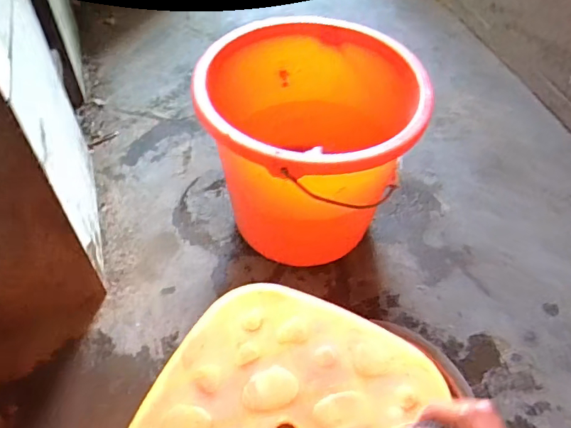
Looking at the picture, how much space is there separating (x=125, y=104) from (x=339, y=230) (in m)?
0.613

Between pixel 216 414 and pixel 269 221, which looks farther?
pixel 269 221

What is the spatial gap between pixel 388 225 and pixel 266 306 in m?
0.490

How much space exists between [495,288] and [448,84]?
544 millimetres

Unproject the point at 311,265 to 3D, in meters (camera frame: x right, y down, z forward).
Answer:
(0.044, 0.087, 0.816)

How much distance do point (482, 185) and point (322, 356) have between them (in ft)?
2.198

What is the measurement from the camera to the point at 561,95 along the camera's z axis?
3.517 ft

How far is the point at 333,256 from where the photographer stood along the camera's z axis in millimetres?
823

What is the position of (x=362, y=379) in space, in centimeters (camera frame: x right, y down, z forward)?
(6.7, 14.4, 42.0)

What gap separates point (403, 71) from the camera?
76.9 cm

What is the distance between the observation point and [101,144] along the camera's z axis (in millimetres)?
1018

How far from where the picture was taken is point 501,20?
1.171 m

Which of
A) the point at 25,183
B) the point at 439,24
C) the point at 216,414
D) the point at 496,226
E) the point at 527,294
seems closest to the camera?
the point at 216,414

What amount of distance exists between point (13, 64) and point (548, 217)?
2.982 feet

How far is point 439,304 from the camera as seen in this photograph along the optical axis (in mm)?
809

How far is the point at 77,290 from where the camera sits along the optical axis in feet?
2.475

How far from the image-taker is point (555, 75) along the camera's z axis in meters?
1.077

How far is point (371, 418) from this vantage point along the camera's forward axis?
40.5cm

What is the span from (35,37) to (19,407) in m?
0.523

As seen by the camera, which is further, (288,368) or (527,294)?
(527,294)

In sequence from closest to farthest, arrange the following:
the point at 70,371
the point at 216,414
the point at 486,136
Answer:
the point at 216,414 < the point at 70,371 < the point at 486,136

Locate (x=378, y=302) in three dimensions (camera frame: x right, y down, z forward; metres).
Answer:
(0.157, 0.151, 0.819)

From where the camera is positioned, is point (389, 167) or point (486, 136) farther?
point (486, 136)
